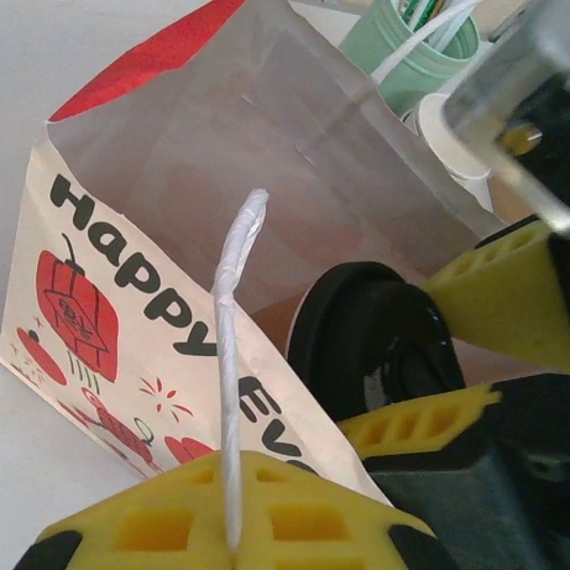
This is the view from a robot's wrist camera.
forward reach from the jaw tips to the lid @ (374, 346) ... 6.5 cm
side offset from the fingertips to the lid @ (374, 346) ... 4.5 cm right
